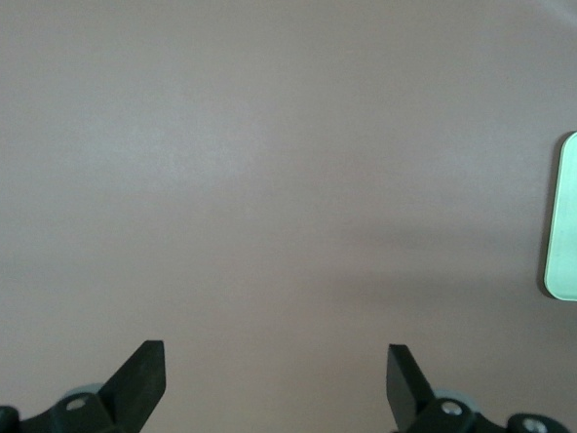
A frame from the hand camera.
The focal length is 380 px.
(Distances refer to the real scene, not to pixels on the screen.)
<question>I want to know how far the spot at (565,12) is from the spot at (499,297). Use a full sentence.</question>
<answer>The real-world distance between the spot at (565,12) and the spot at (499,297) is approximately 0.443 metres.</answer>
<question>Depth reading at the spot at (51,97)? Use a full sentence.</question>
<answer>Looking through the camera, the spot at (51,97) is about 0.580 metres away.</answer>
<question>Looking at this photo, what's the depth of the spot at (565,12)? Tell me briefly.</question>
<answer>The spot at (565,12) sits 0.553 metres from the camera.</answer>
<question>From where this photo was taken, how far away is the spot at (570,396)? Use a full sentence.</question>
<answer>The camera sees the spot at (570,396) at a depth of 0.597 metres.</answer>
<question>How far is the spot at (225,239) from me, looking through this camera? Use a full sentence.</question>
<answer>The distance from the camera to the spot at (225,239) is 0.591 metres.</answer>
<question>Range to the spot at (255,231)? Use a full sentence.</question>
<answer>The spot at (255,231) lies at roughly 0.588 metres from the camera.</answer>
